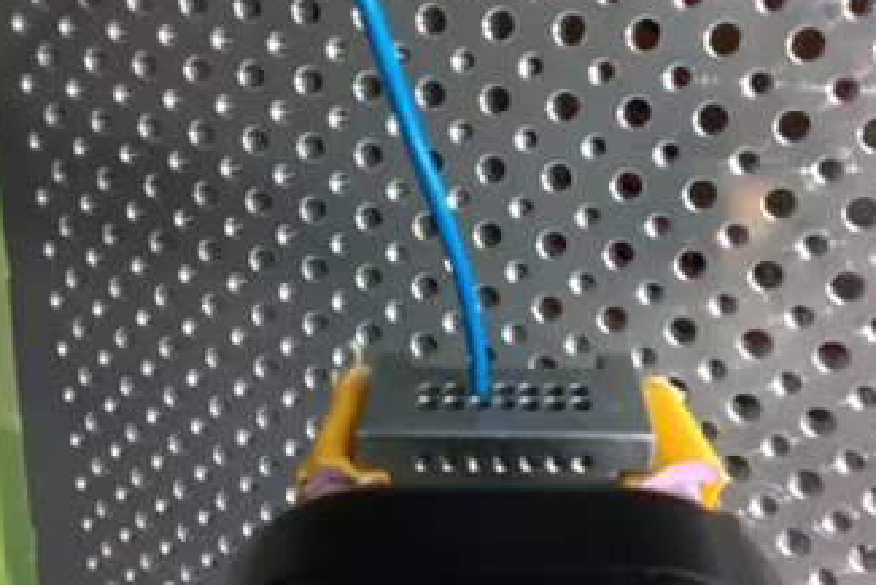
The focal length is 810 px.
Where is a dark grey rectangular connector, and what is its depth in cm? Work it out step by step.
Location: (559, 429)
Endpoints: (362, 420), (648, 420)
Size in the image = 648 - 362 = 286 px
Actual size ≈ 4.0 cm
Depth = focal length * actual size / size in the image = 810 * 4.0 / 286 = 11.3 cm
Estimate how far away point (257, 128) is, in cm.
25.9
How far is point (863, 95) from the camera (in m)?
0.201
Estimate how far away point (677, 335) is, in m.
0.238
